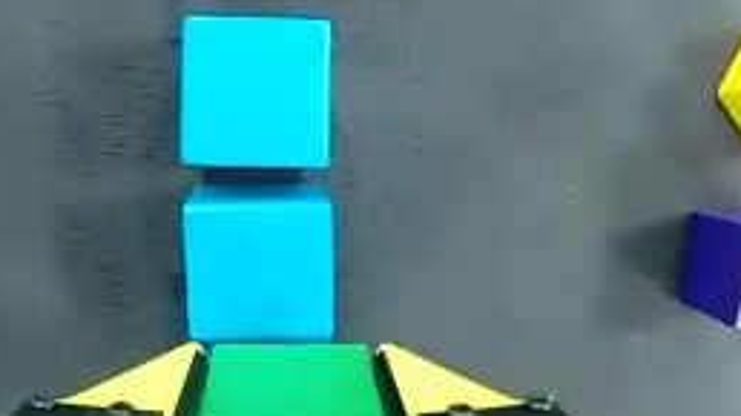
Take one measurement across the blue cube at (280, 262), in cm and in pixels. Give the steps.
True span ~ 3.1 cm
Endpoints: (185, 262), (334, 262)
Span in pixels = 334 - 185 = 149 px
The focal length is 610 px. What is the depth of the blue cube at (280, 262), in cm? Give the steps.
Distance from the camera = focal length * true span / span in pixels = 610 * 3.1 / 149 = 12.7 cm
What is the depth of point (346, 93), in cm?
15.1
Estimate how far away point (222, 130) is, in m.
0.120
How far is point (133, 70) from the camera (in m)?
0.147
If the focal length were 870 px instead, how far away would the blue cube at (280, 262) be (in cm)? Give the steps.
Distance from the camera = focal length * true span / span in pixels = 870 * 3.1 / 149 = 18.1 cm
